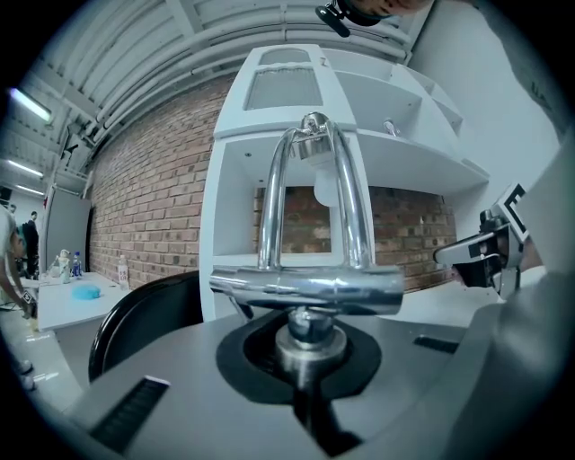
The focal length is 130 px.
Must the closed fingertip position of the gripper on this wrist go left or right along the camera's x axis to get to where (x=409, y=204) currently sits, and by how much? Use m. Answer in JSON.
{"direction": "right", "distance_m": 0.548}

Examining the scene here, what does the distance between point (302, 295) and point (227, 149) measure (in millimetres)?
300

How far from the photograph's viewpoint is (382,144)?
243 mm

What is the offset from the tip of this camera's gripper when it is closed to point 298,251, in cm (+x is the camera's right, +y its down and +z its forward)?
(2.8, 2.2, 38.9)

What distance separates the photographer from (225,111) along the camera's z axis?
0.233m

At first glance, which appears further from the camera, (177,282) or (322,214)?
(322,214)

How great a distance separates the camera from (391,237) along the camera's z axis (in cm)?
48.9

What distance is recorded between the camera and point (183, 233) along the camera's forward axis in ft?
1.740

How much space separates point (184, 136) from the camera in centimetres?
61.8

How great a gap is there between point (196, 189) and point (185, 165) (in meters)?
0.192

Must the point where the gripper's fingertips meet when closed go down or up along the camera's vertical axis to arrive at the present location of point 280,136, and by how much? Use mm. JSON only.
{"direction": "up", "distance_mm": 236}

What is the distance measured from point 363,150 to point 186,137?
0.951m

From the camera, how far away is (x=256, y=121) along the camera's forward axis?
22.1 cm

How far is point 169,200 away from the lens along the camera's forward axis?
1.836ft

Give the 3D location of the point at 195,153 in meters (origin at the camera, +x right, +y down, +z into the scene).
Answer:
(-0.505, -0.420, 0.587)

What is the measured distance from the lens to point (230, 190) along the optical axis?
0.878ft

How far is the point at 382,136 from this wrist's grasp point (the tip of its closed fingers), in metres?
0.344

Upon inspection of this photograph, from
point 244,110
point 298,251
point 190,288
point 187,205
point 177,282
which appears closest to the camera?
point 177,282

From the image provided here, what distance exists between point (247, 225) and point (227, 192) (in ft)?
0.441

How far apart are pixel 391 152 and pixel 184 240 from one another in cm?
81.1

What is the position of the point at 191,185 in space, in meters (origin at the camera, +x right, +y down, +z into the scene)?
(-0.473, -0.221, 0.560)

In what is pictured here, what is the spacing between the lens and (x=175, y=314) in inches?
6.18

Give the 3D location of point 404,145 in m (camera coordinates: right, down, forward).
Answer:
(0.272, -0.202, 0.229)

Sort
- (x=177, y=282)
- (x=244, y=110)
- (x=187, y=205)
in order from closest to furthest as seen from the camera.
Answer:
(x=177, y=282)
(x=244, y=110)
(x=187, y=205)

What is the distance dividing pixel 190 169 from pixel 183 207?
0.695 feet

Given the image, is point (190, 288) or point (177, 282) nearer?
point (177, 282)

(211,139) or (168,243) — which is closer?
(168,243)
